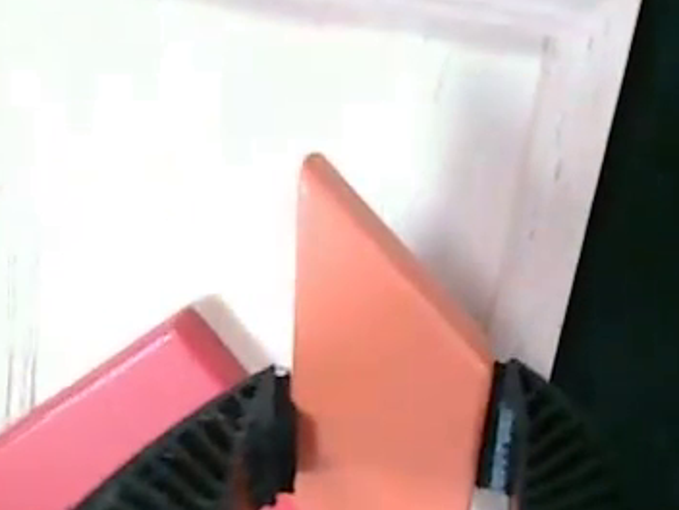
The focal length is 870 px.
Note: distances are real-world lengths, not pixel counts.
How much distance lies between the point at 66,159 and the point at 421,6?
0.200 ft

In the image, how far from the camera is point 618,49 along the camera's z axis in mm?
125

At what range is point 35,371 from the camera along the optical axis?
15.4 cm

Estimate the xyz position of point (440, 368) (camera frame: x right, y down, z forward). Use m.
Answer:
(0.014, 0.015, 0.119)

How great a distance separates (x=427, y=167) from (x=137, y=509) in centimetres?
6.7

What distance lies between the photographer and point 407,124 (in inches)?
5.27

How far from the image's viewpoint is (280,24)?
0.130 metres

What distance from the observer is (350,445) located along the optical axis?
0.126 metres

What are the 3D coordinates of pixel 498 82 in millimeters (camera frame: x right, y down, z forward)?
(23, -25, 129)

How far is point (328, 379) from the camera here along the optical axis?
0.403 ft

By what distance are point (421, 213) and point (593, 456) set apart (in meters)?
0.048

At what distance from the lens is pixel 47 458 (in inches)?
6.17

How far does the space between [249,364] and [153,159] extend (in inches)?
1.51

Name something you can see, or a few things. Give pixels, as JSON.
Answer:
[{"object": "orange parallelogram", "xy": [380, 354]}]

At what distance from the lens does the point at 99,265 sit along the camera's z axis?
0.484 ft
